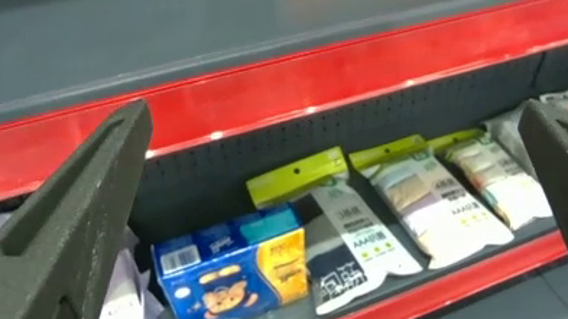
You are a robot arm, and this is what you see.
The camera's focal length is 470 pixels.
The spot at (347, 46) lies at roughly 11.6 inches from the camera.
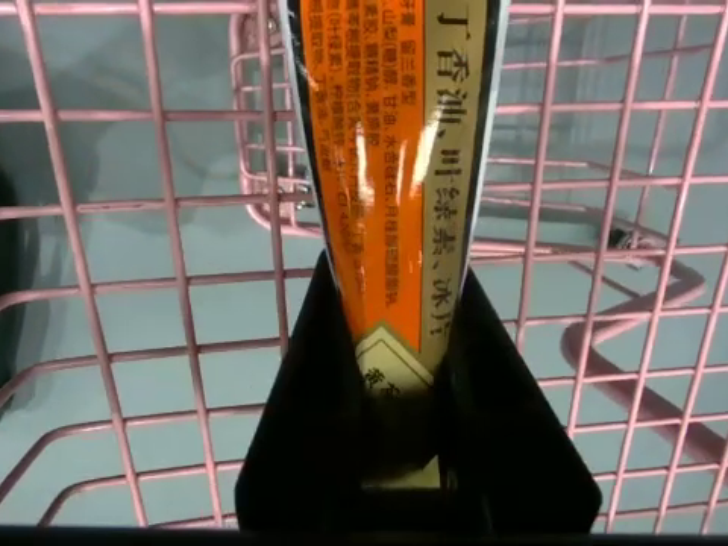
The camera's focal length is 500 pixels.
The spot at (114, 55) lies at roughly 24.1 inches from the camera.
